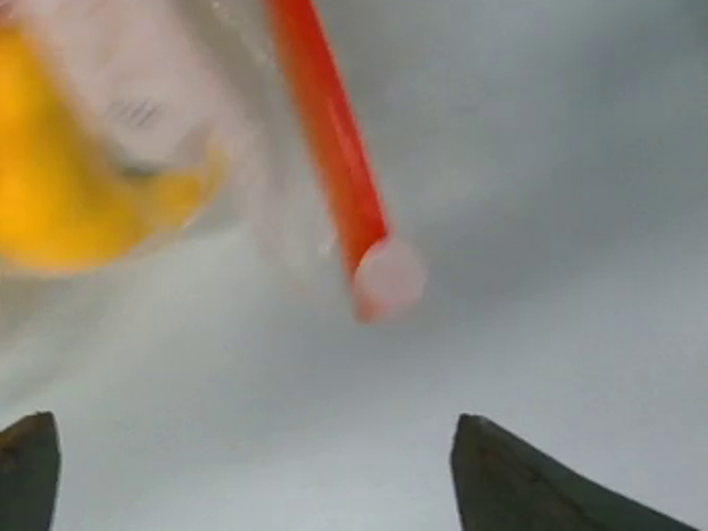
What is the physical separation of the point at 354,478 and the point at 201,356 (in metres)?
0.07

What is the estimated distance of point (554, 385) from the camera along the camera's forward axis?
0.872ft

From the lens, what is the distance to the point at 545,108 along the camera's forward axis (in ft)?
0.83

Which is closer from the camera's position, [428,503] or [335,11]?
[335,11]

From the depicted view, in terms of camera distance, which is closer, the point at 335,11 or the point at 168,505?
the point at 335,11

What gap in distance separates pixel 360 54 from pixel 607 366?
0.12 metres

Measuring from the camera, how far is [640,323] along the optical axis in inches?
10.31

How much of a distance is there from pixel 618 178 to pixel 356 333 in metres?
0.09

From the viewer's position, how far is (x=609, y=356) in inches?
10.39

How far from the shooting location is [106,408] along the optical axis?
10.63 inches

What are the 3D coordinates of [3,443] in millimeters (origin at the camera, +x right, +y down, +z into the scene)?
(-54, 27, 118)

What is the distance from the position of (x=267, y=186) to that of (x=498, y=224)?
0.07m

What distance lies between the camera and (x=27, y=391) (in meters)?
0.27

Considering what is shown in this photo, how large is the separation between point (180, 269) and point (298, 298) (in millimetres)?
40

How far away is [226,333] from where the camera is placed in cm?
26.5

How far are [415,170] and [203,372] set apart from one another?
0.10m

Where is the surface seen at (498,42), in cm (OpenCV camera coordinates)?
(4.2, -6.5, 25.0)

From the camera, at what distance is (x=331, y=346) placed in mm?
265

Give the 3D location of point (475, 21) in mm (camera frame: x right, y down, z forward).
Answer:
(35, -71, 249)

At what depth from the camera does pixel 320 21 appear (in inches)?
9.81
